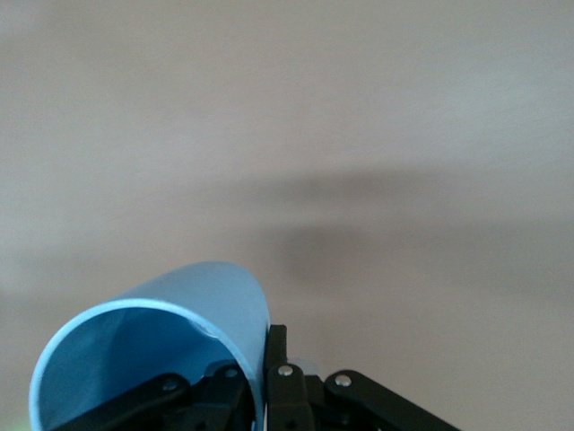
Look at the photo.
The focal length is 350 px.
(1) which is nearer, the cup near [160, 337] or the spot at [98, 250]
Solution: the cup near [160, 337]
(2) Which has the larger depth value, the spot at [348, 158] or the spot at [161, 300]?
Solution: the spot at [348, 158]
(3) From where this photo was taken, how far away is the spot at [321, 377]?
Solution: 40.6 cm
